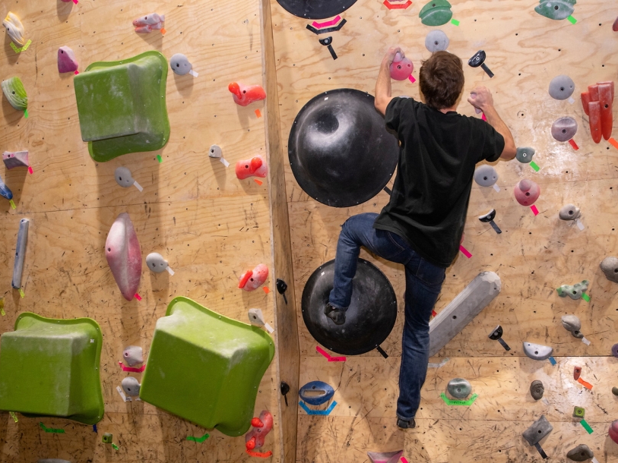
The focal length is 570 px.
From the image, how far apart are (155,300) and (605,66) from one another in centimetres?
268

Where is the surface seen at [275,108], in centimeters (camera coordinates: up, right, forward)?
(68, -18, 318)

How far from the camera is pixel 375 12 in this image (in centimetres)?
304

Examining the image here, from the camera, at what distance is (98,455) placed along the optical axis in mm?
3395

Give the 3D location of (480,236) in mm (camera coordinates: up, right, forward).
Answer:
(-27, 926, 3009)

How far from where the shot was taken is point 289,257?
10.6ft

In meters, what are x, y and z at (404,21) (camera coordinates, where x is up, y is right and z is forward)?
(1.12, 0.51, 3.00)

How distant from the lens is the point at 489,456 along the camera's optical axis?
3.00 m

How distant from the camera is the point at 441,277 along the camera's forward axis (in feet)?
8.70

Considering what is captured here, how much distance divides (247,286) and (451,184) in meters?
1.18

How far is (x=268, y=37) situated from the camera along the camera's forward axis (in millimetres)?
3155

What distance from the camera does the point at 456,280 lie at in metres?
3.05

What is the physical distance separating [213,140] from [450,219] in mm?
1335

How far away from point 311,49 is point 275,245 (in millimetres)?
1107

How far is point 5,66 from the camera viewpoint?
11.5 ft

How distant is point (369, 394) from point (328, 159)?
52.8 inches

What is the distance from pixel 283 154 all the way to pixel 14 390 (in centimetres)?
195

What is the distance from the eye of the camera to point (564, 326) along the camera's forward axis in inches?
115
